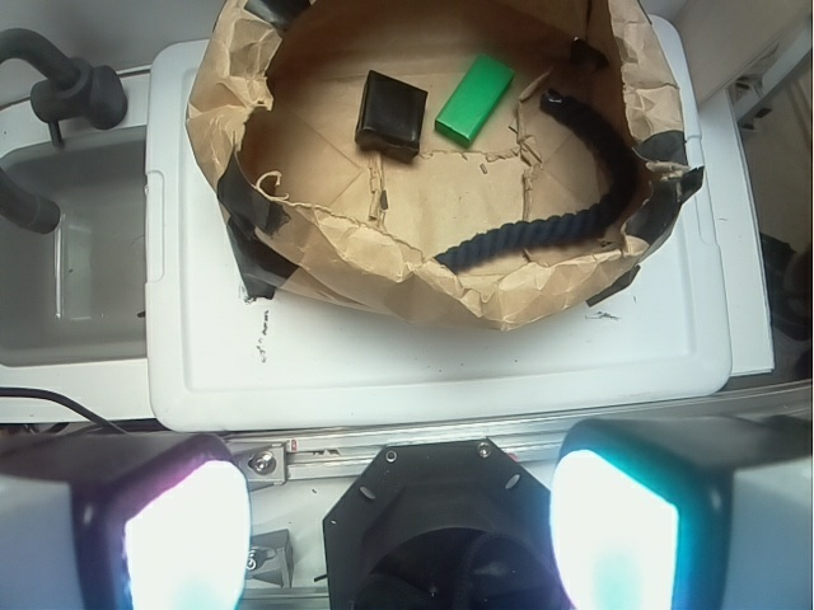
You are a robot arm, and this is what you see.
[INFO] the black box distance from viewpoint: 11 inches
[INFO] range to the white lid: 11 inches
